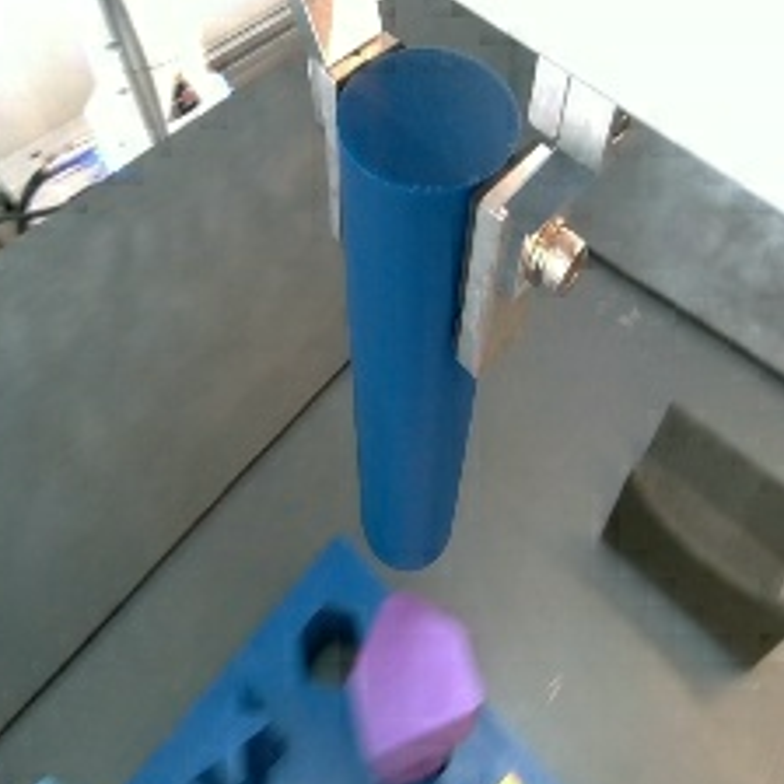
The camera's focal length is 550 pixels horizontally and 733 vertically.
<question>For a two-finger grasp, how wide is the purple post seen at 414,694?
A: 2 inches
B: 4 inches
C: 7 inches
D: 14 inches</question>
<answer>A</answer>
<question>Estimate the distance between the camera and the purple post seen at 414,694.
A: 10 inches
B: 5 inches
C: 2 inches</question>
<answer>A</answer>
